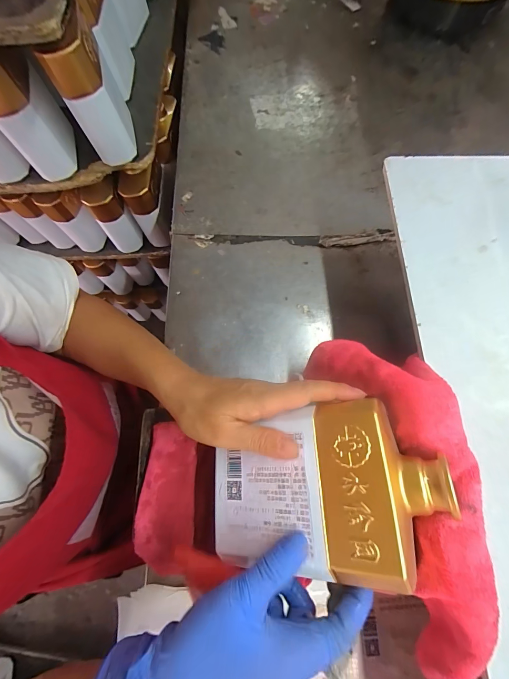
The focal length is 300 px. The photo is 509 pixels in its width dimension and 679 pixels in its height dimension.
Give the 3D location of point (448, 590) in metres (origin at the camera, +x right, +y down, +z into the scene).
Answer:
(0.115, 0.149, 0.176)

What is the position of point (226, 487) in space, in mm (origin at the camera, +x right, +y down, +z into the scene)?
(-22, 117, 235)

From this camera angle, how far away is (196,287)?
39.7cm

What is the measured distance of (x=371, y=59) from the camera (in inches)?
21.27

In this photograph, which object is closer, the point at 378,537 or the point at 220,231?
the point at 378,537

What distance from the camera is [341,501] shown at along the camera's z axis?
189 mm

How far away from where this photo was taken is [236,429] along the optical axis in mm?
219

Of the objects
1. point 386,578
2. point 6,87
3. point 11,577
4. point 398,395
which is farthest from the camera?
point 6,87

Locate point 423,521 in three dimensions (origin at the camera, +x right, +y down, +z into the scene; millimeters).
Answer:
(110, 119, 193)

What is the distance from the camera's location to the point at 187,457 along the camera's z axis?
28.2cm

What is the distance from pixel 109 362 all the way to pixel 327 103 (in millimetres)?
554

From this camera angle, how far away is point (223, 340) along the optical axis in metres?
0.371

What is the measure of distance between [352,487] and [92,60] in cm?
52.2

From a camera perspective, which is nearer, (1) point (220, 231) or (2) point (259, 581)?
(2) point (259, 581)

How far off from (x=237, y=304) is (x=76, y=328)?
0.608 feet

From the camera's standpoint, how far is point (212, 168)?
0.470 metres

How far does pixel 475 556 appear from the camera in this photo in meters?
0.178

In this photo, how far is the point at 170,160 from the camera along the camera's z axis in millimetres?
562

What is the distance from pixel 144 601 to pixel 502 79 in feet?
2.836

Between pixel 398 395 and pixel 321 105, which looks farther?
pixel 321 105

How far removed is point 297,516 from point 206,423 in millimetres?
89

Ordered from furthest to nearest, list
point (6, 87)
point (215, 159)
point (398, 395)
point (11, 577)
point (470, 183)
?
1. point (215, 159)
2. point (6, 87)
3. point (470, 183)
4. point (11, 577)
5. point (398, 395)

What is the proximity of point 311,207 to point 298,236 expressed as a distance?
2.16 inches
